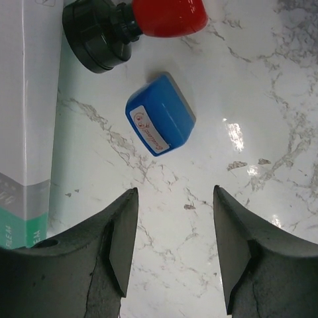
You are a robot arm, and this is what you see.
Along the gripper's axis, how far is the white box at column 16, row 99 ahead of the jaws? Approx. 5.3 cm.
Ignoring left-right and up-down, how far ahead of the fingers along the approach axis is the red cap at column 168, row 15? 6.4 cm in the pointing direction.
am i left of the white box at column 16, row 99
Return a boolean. false
